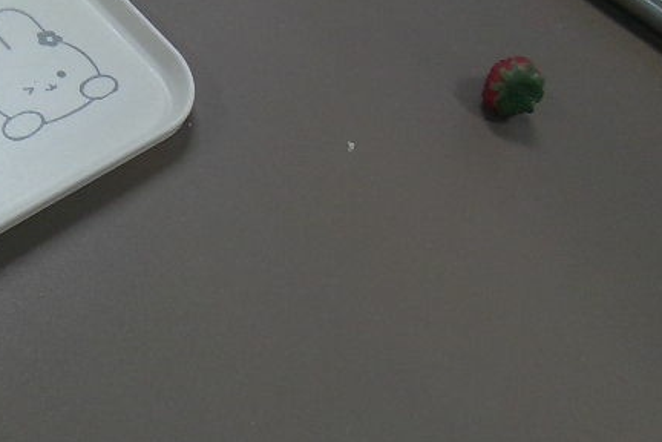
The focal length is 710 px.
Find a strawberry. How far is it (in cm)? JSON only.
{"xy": [512, 85], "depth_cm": 38.4}
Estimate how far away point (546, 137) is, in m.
0.411
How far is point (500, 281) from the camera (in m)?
0.354
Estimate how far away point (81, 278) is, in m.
0.287
